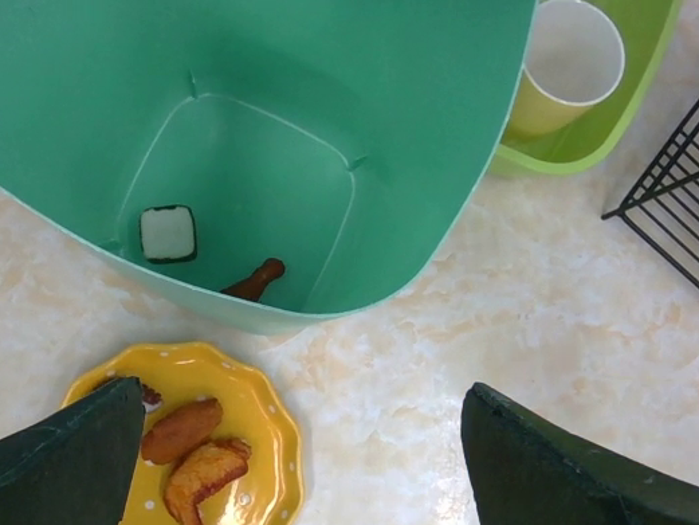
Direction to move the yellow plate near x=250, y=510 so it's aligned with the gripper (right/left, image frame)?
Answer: right
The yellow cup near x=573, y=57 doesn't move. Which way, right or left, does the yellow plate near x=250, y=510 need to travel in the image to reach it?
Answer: right
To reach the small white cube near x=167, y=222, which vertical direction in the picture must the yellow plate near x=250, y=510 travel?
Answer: up
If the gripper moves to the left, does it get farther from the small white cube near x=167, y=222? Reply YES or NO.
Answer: NO
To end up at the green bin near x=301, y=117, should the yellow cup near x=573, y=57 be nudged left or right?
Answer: left
